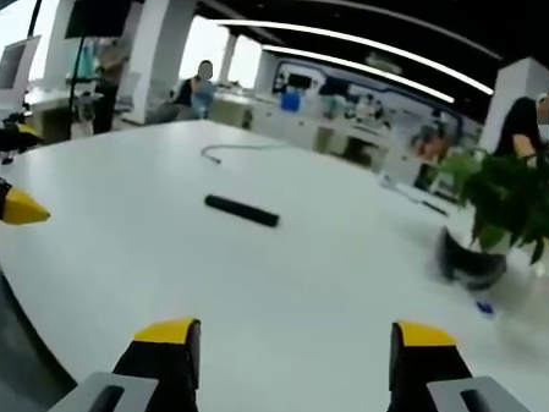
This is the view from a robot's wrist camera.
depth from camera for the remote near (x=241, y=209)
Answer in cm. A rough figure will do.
approx. 49 centimeters
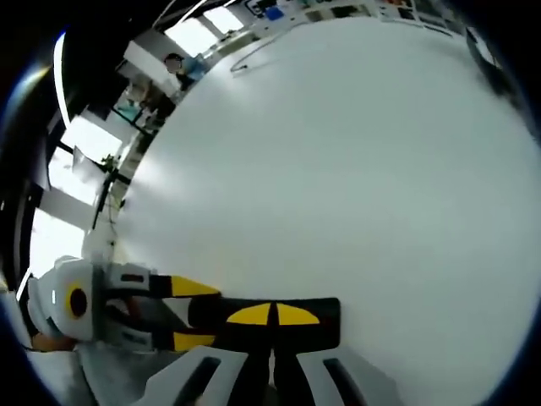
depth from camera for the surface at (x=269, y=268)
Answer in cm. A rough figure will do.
approx. 15 centimeters
